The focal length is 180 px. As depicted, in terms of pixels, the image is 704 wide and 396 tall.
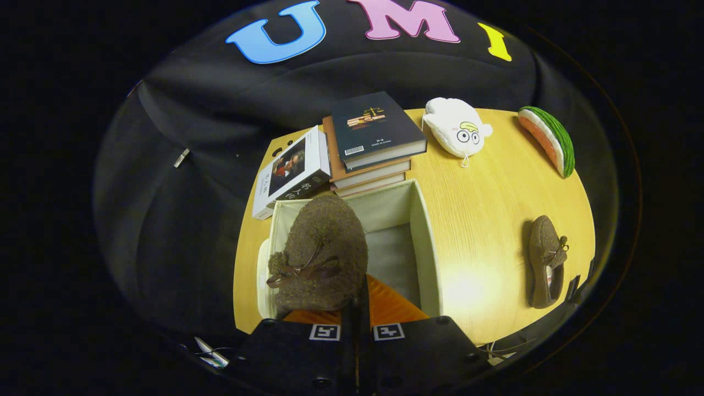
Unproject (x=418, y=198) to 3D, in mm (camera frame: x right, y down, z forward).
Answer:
(69, -9, 197)

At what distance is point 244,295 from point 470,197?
2.149 ft

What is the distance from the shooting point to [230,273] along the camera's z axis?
0.626 meters

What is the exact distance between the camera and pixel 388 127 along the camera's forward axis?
0.333 metres

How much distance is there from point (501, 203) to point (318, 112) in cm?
68.0

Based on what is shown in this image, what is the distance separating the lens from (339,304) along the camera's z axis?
9.7 cm

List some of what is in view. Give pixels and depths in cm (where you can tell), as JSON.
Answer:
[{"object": "white plush toy", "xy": [456, 131], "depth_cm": 32.9}, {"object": "wooden table", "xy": [483, 214], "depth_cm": 31.7}, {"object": "box lid", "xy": [263, 275]}, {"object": "brown fuzzy shoe", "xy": [322, 249]}, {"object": "watermelon-slice toy", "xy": [550, 140]}, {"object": "open cream storage box", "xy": [426, 247]}]

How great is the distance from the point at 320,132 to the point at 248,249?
423 millimetres

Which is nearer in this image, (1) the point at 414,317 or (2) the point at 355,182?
(1) the point at 414,317

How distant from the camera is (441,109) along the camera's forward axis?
34.7 centimetres

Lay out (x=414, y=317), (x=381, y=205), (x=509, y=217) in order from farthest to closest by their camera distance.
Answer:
(x=509, y=217) → (x=381, y=205) → (x=414, y=317)

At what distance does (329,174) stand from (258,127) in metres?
0.529

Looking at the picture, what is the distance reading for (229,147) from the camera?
63.3cm

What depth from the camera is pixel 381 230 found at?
349mm

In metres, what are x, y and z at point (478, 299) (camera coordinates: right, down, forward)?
(0.232, 0.207, 0.239)

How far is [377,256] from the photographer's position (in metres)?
0.334

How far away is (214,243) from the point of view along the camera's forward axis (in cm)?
61.4

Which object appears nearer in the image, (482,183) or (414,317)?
(414,317)
